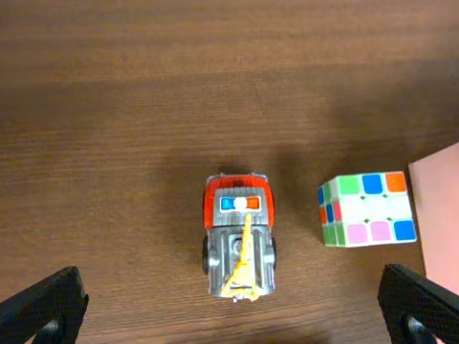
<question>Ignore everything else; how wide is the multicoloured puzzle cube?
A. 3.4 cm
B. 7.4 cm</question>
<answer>B</answer>
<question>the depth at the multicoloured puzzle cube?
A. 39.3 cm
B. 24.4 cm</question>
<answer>B</answer>
